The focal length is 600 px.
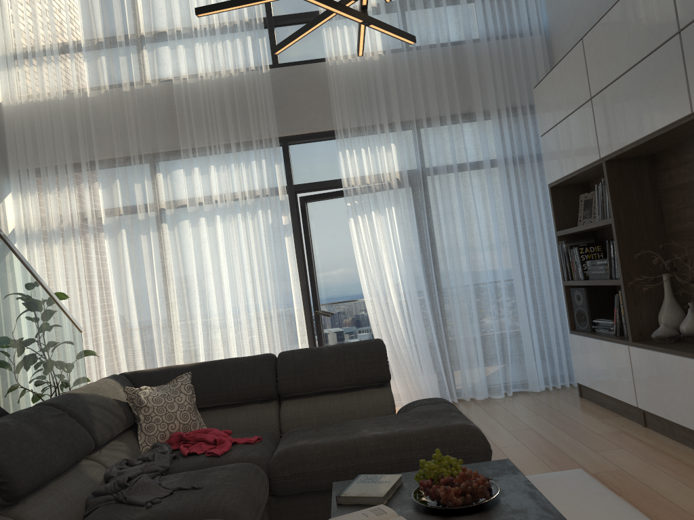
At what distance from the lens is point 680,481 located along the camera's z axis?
280 cm

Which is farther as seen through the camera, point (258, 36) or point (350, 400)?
point (258, 36)

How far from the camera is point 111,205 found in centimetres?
508

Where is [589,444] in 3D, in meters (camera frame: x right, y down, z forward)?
(1.42, 1.08, 3.52)

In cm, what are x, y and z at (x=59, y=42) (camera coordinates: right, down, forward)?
(-249, -188, 520)

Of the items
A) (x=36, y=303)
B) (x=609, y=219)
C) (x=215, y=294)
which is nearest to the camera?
(x=36, y=303)

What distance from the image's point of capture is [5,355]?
2786mm

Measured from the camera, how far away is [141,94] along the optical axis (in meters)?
5.13

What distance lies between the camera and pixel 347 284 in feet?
18.1

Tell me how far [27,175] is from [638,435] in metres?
5.03

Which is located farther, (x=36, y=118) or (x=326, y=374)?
(x=36, y=118)

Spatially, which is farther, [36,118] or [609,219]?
[36,118]

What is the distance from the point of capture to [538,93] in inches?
185

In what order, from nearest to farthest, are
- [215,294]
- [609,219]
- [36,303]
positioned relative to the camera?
[36,303] < [609,219] < [215,294]

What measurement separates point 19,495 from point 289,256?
321cm

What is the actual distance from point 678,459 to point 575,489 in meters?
0.68

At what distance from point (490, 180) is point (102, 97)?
3381 millimetres

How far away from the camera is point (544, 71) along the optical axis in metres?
5.15

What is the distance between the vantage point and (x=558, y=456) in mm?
3371

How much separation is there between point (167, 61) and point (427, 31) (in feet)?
7.57

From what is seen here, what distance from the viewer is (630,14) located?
3.22 m

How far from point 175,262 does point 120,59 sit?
180cm

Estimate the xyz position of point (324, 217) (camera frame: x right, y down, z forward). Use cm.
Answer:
(-21, -40, 556)
